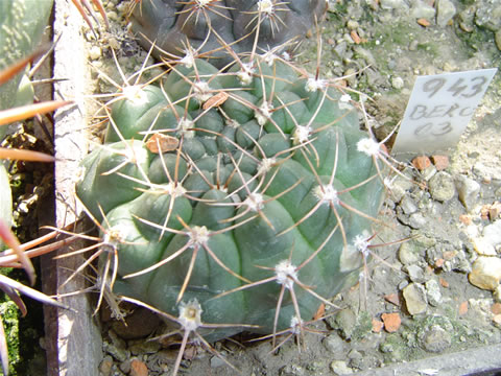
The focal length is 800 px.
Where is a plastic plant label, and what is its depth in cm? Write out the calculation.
Pixel: (440, 111)
Edge pixels: (396, 155), (495, 68)
Span in the image = √((495 − 396)² + (155 − 68)²) = 132 px
True span ≈ 4.5 cm
Distance from the camera = focal length × true span / span in the image = 800 × 4.5 / 132 = 27.3 cm
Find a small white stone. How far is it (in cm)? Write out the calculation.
Pixel: (415, 298)
Edge pixels: (411, 283), (419, 313)
Span in the image = √((419 − 411)² + (313 − 283)²) = 31 px
True span ≈ 1.0 cm
Distance from the camera = focal length × true span / span in the image = 800 × 1.0 / 31 = 25.8 cm
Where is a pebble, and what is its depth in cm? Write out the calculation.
Pixel: (467, 191)
Edge pixels: (461, 174), (473, 208)
Span in the image = √((473 − 461)² + (208 − 174)²) = 36 px
True span ≈ 1.2 cm
Distance from the camera = focal length × true span / span in the image = 800 × 1.2 / 36 = 26.7 cm
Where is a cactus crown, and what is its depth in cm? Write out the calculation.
Pixel: (233, 192)
Edge pixels: (82, 167), (374, 214)
Span in the image = √((374 − 82)² + (214 − 167)²) = 296 px
True span ≈ 8.1 cm
Distance from the camera = focal length × true span / span in the image = 800 × 8.1 / 296 = 21.9 cm
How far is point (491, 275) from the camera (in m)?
0.265
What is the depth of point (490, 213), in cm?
28.1
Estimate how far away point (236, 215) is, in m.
0.210
